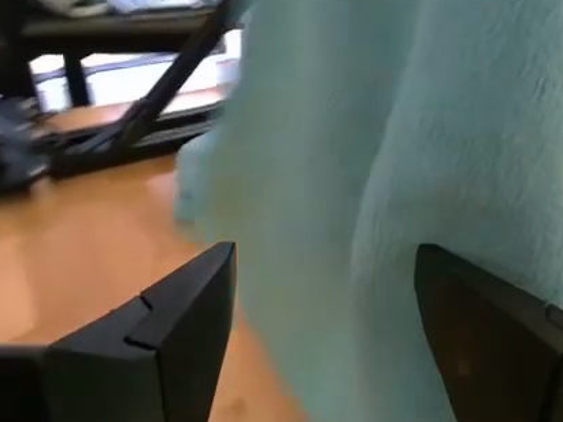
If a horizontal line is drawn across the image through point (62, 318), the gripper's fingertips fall above it.
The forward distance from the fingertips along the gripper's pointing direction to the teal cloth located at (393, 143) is 9 mm.
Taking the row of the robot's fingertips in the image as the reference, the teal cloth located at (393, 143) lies above it.
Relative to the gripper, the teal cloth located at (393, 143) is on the right.
